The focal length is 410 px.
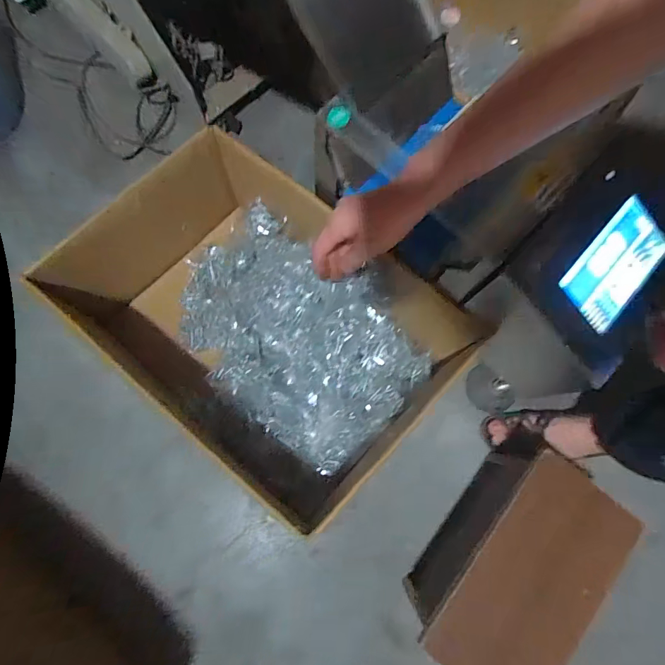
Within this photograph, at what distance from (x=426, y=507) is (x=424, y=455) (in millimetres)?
92

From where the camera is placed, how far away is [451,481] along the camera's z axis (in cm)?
75.4

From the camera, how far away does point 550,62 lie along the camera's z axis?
299 millimetres

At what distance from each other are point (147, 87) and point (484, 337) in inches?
33.12

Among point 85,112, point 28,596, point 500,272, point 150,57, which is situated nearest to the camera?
point 500,272

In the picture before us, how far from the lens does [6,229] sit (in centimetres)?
88.9

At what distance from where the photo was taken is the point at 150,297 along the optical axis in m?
0.79

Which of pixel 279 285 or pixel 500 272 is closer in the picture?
pixel 500 272

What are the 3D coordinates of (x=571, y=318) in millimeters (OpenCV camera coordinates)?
(278, -17, 474)

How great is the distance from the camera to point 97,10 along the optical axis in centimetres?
81.6

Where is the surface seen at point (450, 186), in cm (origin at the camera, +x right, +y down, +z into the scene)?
(10.7, -13.3, 37.0)

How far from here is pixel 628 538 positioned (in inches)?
23.10

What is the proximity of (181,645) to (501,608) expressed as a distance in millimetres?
518

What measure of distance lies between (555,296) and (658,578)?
647 millimetres

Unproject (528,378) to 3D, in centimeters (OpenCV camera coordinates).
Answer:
(33.0, 7.7, 68.6)

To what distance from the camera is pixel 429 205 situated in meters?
0.38

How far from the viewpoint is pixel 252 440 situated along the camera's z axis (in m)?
0.68

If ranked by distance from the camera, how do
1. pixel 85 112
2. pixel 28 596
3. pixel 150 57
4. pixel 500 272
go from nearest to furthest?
pixel 500 272 < pixel 28 596 < pixel 150 57 < pixel 85 112

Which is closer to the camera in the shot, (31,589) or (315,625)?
(31,589)

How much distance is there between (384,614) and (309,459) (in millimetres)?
310

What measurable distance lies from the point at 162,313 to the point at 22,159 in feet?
1.65

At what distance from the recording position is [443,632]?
0.54 m

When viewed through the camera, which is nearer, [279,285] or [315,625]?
[279,285]
